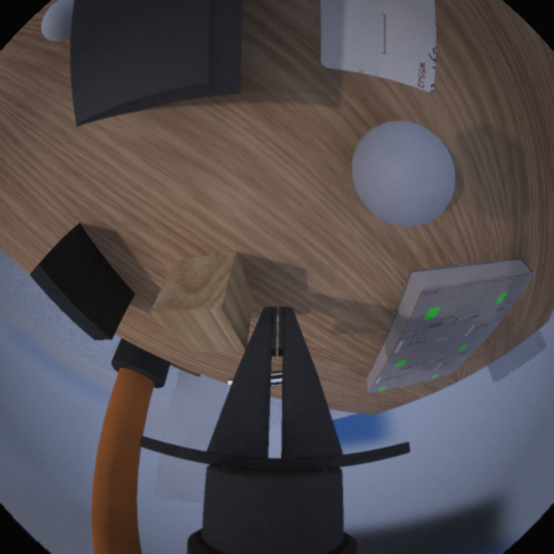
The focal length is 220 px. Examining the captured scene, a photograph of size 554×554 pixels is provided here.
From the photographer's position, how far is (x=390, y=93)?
64 millimetres

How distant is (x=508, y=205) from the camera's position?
0.088m

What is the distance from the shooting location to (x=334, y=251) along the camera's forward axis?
126 millimetres

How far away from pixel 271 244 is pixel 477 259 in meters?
0.159

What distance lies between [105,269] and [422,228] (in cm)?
21.8

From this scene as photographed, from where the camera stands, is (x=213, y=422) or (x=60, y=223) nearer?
(x=60, y=223)

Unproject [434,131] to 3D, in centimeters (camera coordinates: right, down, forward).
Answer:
(7.7, -7.1, 7.2)

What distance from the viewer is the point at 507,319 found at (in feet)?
0.603

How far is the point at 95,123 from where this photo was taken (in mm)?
69

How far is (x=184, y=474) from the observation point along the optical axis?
1.271 meters

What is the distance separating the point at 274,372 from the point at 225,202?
0.662ft

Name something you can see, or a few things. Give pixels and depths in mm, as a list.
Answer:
- block (84,285): 111 mm
- ball (403,173): 56 mm
- book (445,320): 139 mm

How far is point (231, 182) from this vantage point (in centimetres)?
9.9

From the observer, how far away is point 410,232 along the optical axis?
0.373 ft

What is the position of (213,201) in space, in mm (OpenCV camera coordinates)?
(-33, -39, 106)

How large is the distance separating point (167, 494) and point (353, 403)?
79.20 inches

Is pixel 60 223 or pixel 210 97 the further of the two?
pixel 60 223

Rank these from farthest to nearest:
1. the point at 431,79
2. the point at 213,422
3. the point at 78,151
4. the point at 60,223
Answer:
the point at 213,422 → the point at 60,223 → the point at 78,151 → the point at 431,79
